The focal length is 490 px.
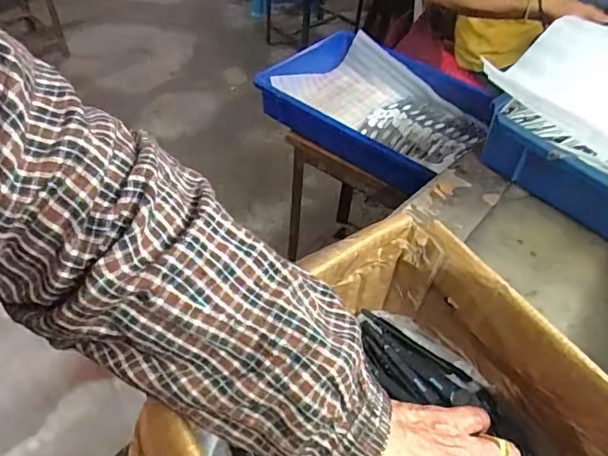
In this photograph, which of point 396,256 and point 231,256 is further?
point 396,256

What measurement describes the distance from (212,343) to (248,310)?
0.021 meters

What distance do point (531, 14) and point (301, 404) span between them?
39.78 inches

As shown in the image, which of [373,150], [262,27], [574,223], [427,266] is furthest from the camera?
[262,27]

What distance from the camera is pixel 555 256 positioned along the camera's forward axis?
53.7cm

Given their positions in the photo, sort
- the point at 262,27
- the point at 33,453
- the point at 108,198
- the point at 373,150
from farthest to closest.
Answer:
the point at 262,27, the point at 373,150, the point at 33,453, the point at 108,198

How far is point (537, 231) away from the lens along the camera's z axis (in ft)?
1.831

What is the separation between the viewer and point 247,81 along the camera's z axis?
189.3 centimetres

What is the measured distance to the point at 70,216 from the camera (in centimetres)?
19.7

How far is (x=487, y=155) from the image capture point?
612 millimetres

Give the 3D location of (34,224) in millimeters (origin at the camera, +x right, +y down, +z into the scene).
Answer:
(-109, -2, 198)

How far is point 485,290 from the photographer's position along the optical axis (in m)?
0.327

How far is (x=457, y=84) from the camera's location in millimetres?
1030

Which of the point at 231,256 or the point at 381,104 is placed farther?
the point at 381,104

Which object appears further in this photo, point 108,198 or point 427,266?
point 427,266

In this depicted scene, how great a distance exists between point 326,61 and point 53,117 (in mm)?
923

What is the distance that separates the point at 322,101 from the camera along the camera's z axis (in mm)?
1005

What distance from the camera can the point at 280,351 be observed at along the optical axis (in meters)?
0.216

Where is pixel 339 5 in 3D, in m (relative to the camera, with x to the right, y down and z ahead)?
(0.173, -1.070, 2.352)

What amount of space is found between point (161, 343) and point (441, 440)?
159 millimetres

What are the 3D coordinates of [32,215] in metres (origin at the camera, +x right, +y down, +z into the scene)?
(-0.110, -0.005, 0.198)

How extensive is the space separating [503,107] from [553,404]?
1.254 ft

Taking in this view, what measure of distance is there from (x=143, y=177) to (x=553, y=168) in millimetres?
482
